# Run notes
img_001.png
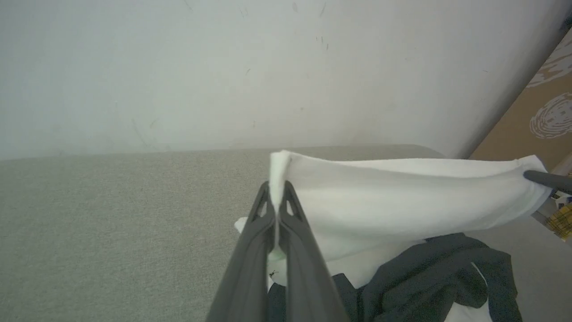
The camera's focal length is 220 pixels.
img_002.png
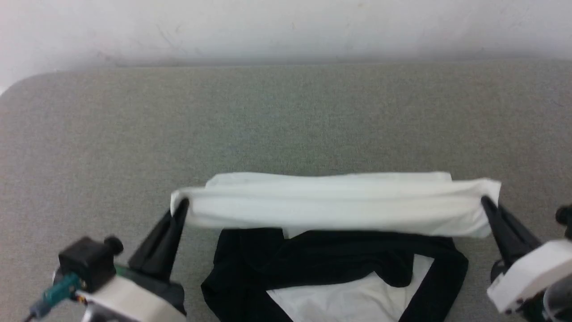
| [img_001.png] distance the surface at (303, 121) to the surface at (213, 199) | 15.0 in. |
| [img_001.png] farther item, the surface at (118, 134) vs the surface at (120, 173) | The surface at (118, 134). |
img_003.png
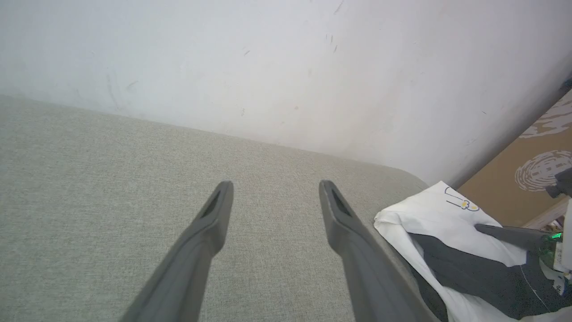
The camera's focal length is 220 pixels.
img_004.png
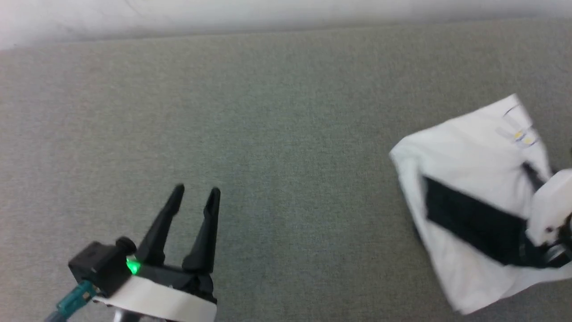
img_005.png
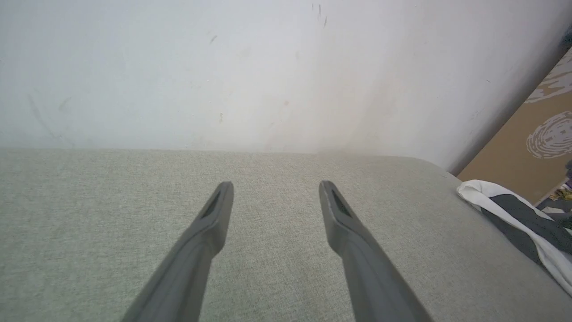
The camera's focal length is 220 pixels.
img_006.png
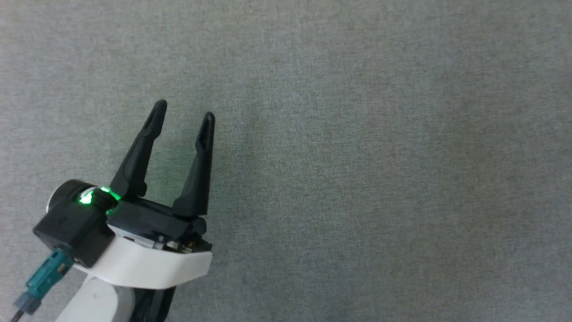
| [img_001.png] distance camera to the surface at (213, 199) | 11.9 in. |
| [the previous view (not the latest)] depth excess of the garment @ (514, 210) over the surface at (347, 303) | 6.2 in. |
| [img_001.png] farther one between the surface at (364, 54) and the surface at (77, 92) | The surface at (364, 54). |
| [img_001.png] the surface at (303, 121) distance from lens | 24.3 in. |
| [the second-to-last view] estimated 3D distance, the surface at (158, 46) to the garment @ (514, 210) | 22.9 in. |
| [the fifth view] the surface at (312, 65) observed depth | 16.6 in. |
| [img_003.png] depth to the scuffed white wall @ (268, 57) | 18.0 in. |
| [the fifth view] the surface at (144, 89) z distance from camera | 13.3 in. |
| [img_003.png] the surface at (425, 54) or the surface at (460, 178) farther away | The surface at (460, 178). |
